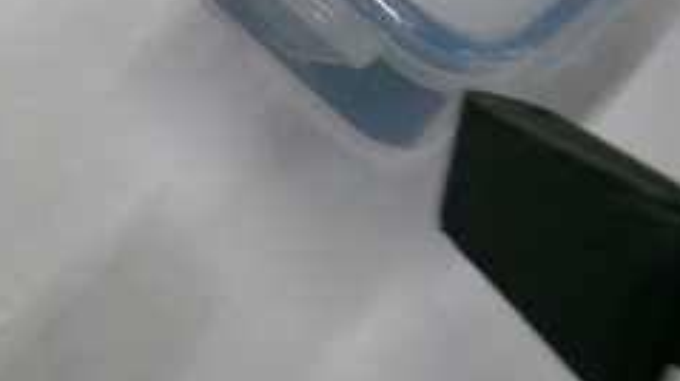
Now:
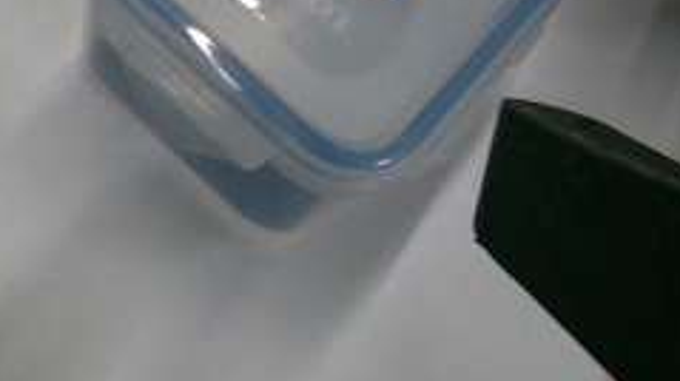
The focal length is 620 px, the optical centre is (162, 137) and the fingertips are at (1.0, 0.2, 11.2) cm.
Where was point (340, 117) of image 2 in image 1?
[464, 10]
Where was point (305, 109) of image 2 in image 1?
[425, 2]
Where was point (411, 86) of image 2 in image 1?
out of view
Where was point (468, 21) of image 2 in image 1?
out of view
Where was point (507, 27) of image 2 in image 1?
out of view
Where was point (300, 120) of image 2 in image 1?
[418, 12]
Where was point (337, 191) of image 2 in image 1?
[462, 86]
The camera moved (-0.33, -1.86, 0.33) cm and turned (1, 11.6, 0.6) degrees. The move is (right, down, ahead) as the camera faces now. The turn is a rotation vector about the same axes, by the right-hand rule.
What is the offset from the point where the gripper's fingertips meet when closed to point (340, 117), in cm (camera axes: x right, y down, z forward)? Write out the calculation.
Same point in image 1: (464, 10)
Lens distortion: small
Corrected for the turn = (464, 10) rotated by (-1, -11.6, -0.6) degrees = (319, 28)
Parallax in y = 28 − 117 = -89 px
Pixels from centre = 28 − 137 = -109 px
Depth = (focal length × move down − pixels from centre × move ahead) / parallax = (620 × (-1.86) − (-109) × 0.33) / (-89) = (-1153.2 − (-35.97)) / (-89) = -1117.23 / (-89) = 12.6 cm
Right of the camera = (x − centre x) × depth / focal length = (340 − 162) × 12.6 / 620 = 3.6 cm
Down from the camera = (y − centre y) × depth / focal length = (117 − 137) × 12.6 / 620 = -0.4 cm
From the fingertips = (right, down, depth) − fingertips = (3.6, -0.4, 12.6) − (1.0, 0.2, 11.2) = (2.6, -0.6, 1.4) cm
Would the fingertips close on that exact spot? maybe
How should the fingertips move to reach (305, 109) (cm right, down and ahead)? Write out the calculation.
Same point in image 1: (425, 2)
Lens distortion: small
Corrected for the turn = (425, 2) rotated by (-1, -11.6, -0.6) degrees = (285, 19)
Parallax in y = 19 − 109 = -90 px
Pixels from centre = 19 − 137 = -118 px
Depth = (focal length × move down − pixels from centre × move ahead) / parallax = (620 × (-1.86) − (-118) × 0.33) / (-90) = (-1153.2 − (-38.94)) / (-90) = -1114.26 / (-90) = 12.4 cm
Right of the camera = (x − centre x) × depth / focal length = (305 − 162) × 12.4 / 620 = 2.9 cm
Down from the camera = (y − centre y) × depth / focal length = (109 − 137) × 12.4 / 620 = -0.6 cm
From the fingertips = (right, down, depth) − fingertips = (2.9, -0.6, 12.4) − (1.0, 0.2, 11.2) = (1.9, -0.8, 1.2) cm
Would the fingertips close on that exact spot? maybe
